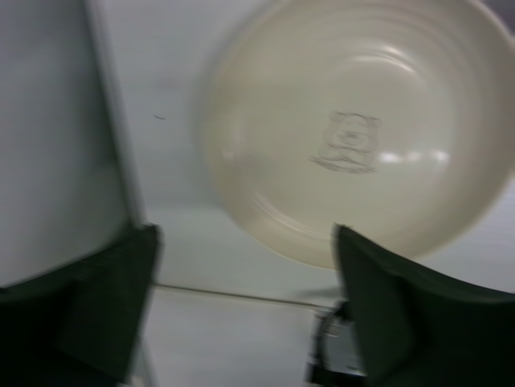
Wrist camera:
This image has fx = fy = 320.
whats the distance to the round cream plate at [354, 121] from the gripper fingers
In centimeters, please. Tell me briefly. Roughly 11.8 centimetres.
